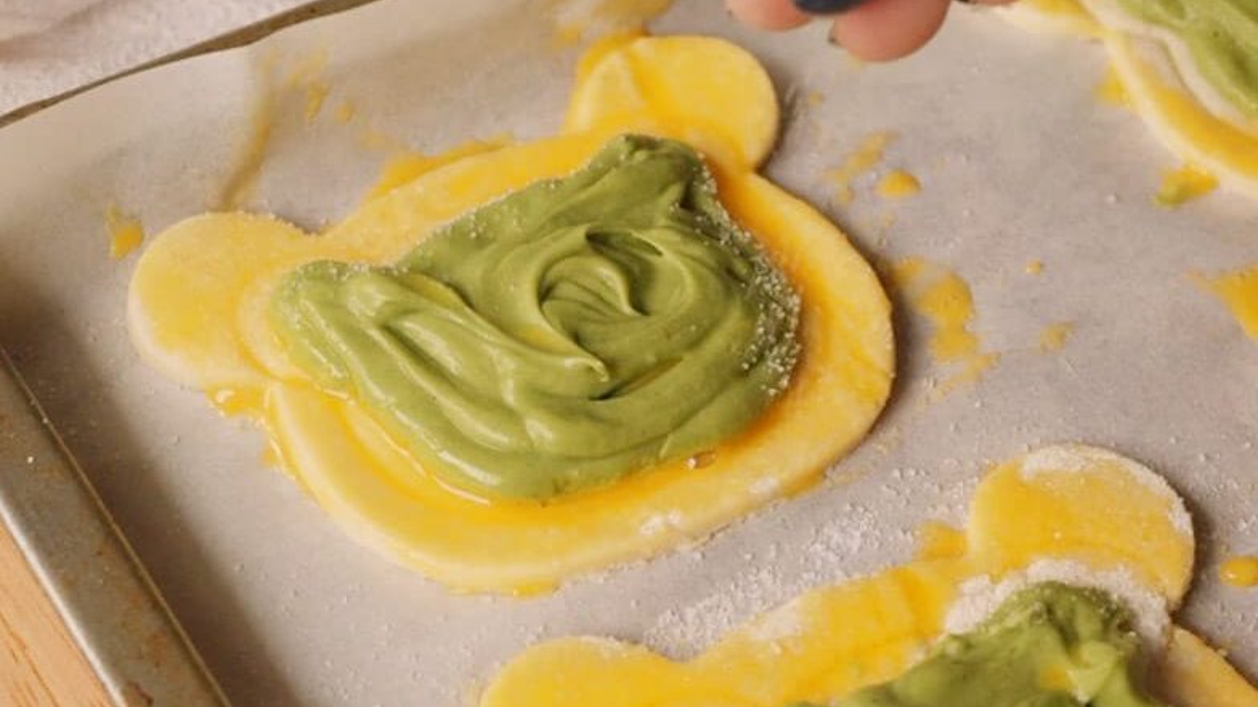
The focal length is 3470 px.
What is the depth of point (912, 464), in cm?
43.0
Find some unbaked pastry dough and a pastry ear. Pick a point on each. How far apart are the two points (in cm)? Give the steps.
Unbaked pastry dough: pixel (580, 525), depth ≈ 42.0 cm
Pastry ear: pixel (1083, 518), depth ≈ 41.9 cm
Offset in the image plane ≈ 6.1 cm
Depth offset = 42.0 − 41.9 = 0.1 cm
Distance = √(offset in the image plane² + depth offset²) = √(6.1² + 0.1²) = 6.1 cm
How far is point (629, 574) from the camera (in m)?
0.42
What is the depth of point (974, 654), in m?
0.40
